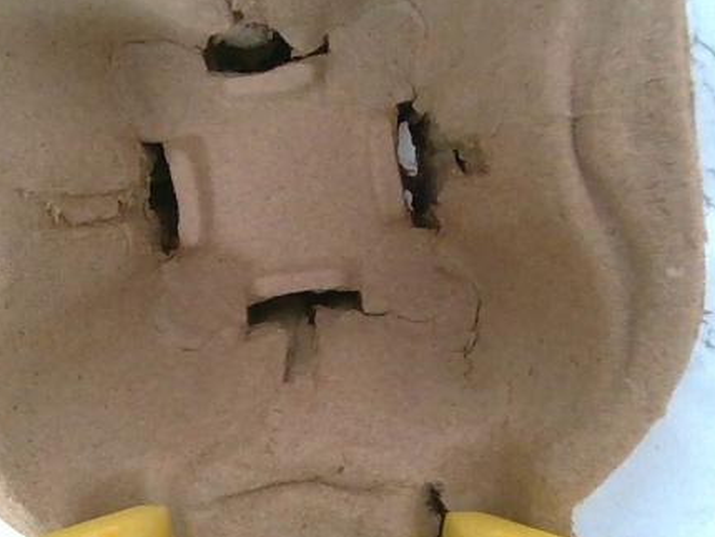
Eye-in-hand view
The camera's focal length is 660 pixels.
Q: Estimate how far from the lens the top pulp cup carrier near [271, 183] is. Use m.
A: 0.122
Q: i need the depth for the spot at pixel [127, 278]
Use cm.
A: 10.9
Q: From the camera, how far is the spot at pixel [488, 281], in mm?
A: 105
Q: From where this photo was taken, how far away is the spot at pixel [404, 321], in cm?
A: 11.4
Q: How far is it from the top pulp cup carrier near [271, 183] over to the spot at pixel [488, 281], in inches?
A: 1.7
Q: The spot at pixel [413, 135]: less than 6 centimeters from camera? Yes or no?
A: No.
